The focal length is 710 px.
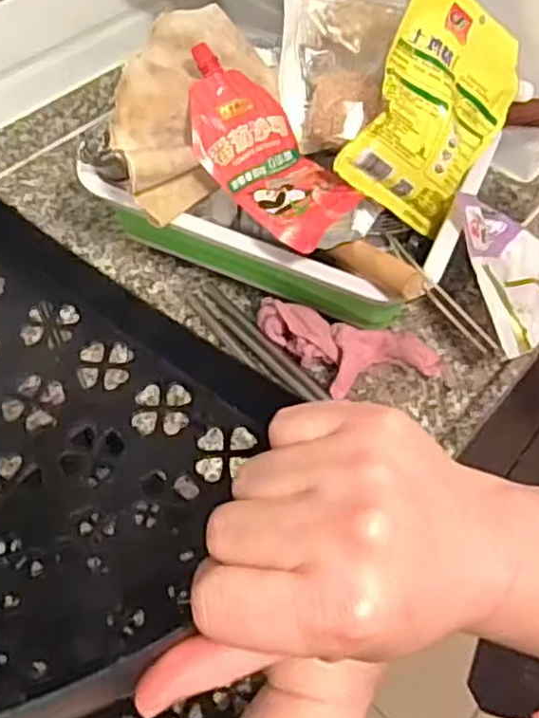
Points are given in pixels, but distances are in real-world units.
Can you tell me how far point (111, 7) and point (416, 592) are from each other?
80.4 centimetres

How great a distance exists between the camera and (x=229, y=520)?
0.225 meters

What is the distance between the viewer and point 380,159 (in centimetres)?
60.9

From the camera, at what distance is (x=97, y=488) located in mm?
308

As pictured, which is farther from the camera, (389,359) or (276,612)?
(389,359)

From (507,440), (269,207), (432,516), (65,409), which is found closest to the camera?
(432,516)

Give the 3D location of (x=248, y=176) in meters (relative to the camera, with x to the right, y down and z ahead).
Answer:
(-0.019, -0.164, 0.630)

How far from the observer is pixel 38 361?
34.7 centimetres

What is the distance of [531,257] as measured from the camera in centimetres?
71.2

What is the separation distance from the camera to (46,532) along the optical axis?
29.7 cm

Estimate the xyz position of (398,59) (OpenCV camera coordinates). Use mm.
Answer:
(114, -265, 605)

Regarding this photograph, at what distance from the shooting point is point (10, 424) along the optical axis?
1.078 ft

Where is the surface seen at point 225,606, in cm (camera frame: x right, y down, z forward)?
(-1.2, 7.0, 20.9)

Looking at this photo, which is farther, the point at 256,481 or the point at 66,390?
the point at 66,390

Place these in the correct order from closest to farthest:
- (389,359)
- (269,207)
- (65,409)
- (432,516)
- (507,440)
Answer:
(432,516)
(65,409)
(269,207)
(389,359)
(507,440)

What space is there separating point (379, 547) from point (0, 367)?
219mm

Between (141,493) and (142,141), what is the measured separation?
39.8cm

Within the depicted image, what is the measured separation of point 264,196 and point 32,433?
13.59 inches

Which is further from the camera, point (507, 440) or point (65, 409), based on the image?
point (507, 440)

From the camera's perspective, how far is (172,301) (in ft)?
2.394

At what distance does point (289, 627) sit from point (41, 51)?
76.1 cm

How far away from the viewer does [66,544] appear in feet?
0.962

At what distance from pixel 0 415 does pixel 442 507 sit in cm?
20.5
